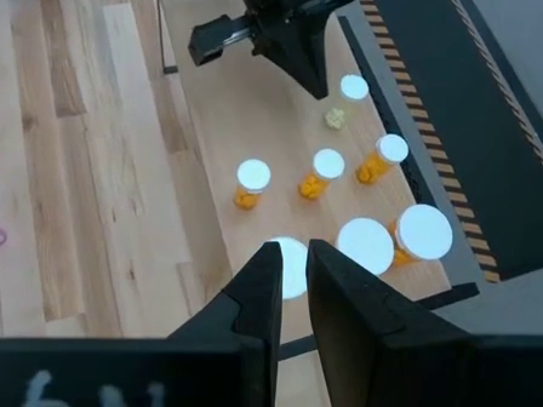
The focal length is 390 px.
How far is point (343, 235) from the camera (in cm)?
29.9
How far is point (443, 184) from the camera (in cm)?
153.5
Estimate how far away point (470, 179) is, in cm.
156.4
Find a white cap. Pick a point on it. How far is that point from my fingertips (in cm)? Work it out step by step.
Where the fingertips would meet: at (294, 256), depth: about 10.9 cm
White cap: at (364, 242), depth: about 29.9 cm
Ahead = object depth - fingertip depth = 29.9 - 10.9 = 19.0 cm
Right of the fingertips: about 7.2 cm
Down from the fingertips: about 2.2 cm
Total distance = sqrt(ahead^2 + right^2 + down^2) = sqrt(19.0^2 + 7.2^2 + 2.2^2) = 20.4 cm
